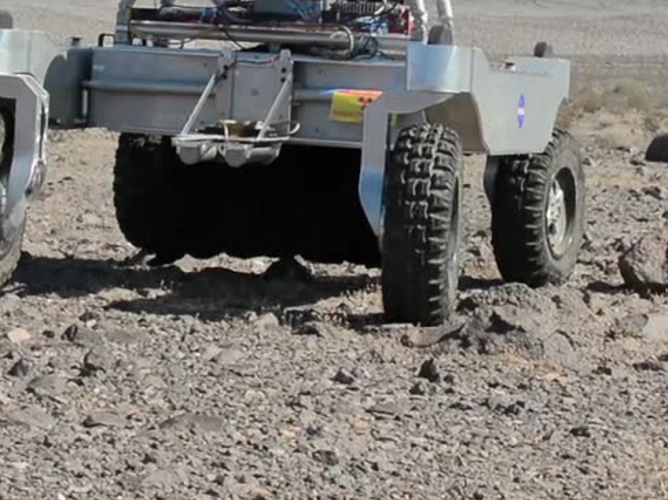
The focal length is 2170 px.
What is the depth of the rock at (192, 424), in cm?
780.5
